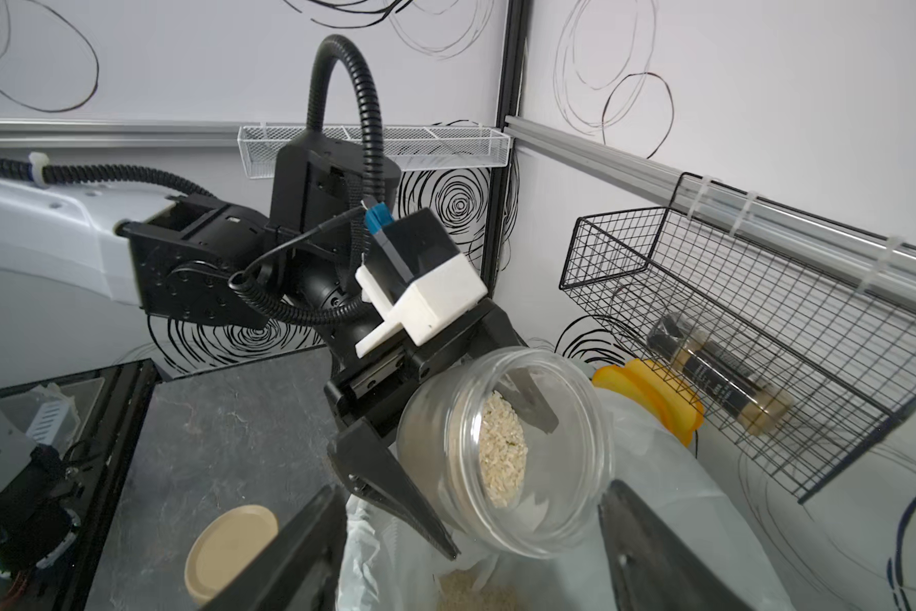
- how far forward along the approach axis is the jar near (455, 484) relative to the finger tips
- Approximately 2.6 cm.
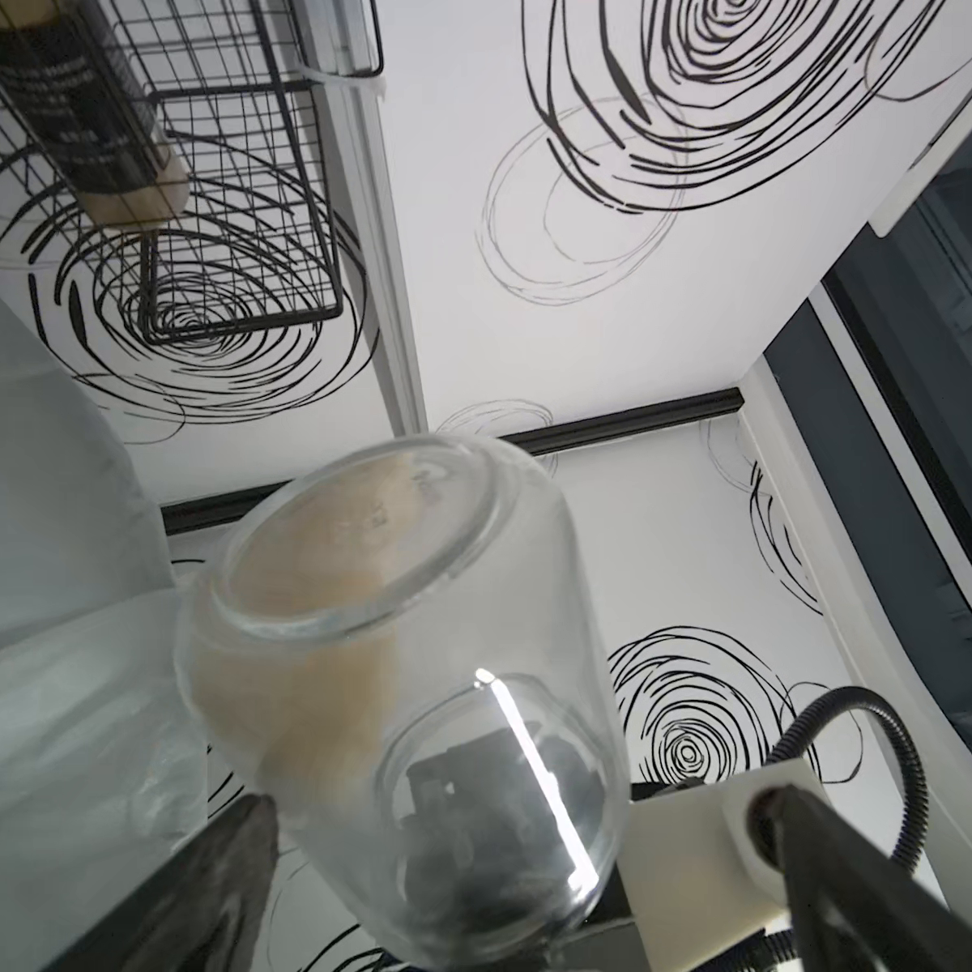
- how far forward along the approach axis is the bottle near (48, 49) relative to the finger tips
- Approximately 13.0 cm.
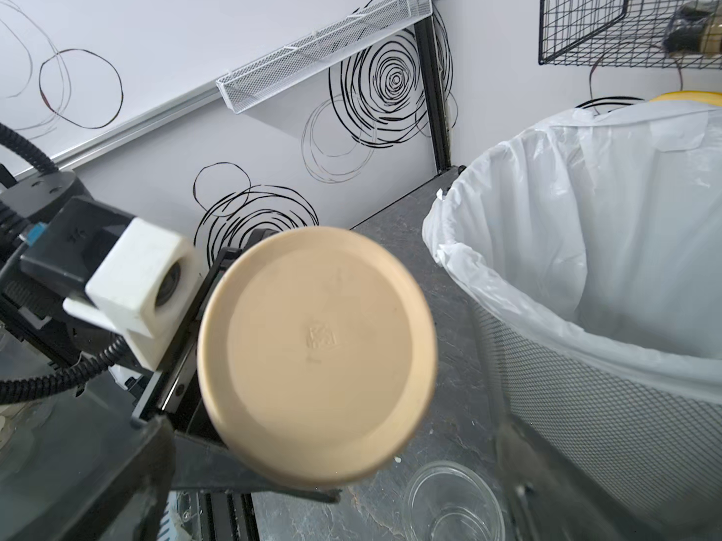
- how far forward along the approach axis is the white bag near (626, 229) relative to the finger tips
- Approximately 23.9 cm.
